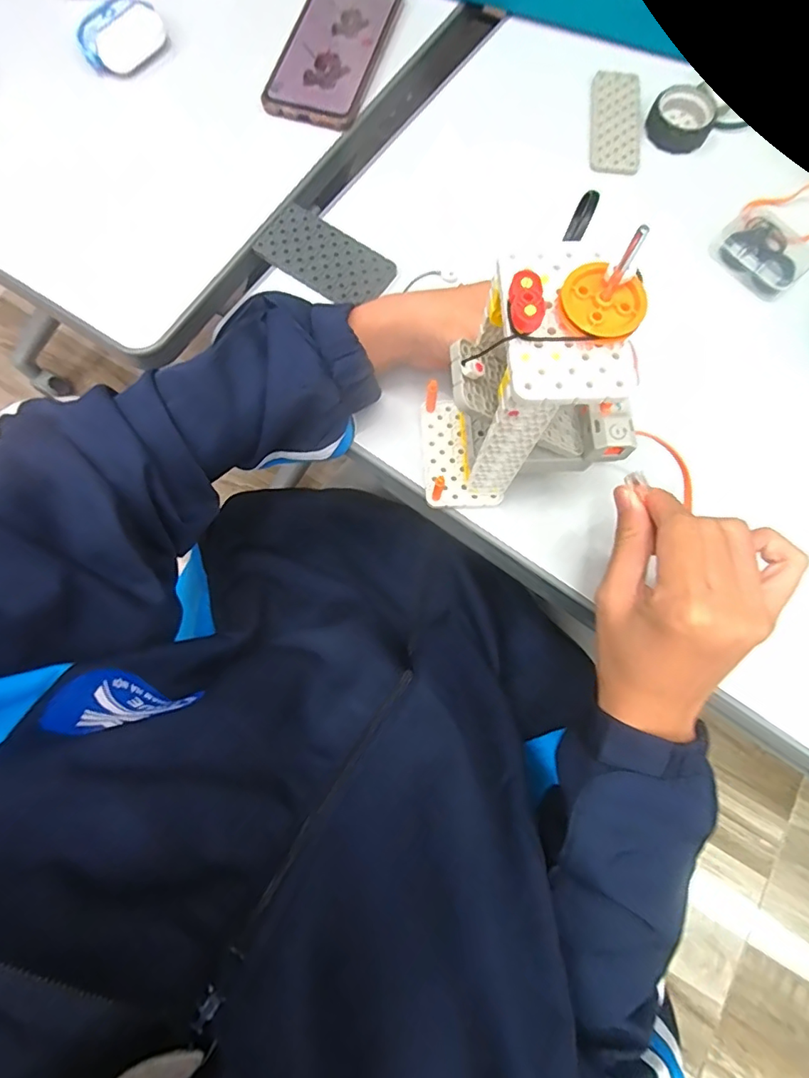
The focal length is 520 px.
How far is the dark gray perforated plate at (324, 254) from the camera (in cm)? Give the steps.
Opposite edges: (269, 223), (381, 295)
Actual span ~ 9.8 cm
Span in the image = sqrt((381 - 269)**2 + (295 - 223)**2) = 133 px
Distance from the camera = focal length * actual span / span in the image = 520 * 9.8 / 133 = 38.3 cm
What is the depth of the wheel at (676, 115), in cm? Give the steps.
Opposite edges: (645, 119), (716, 119)
Actual span ~ 5.6 cm
Span in the image = 716 - 645 = 71 px
Distance from the camera = focal length * actual span / span in the image = 520 * 5.6 / 71 = 41.0 cm
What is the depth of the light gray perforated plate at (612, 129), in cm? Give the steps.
Opposite edges: (616, 71), (614, 174)
Actual span ~ 8.2 cm
Span in the image = sqrt((616 - 614)**2 + (174 - 71)**2) = 103 px
Distance from the camera = focal length * actual span / span in the image = 520 * 8.2 / 103 = 41.4 cm
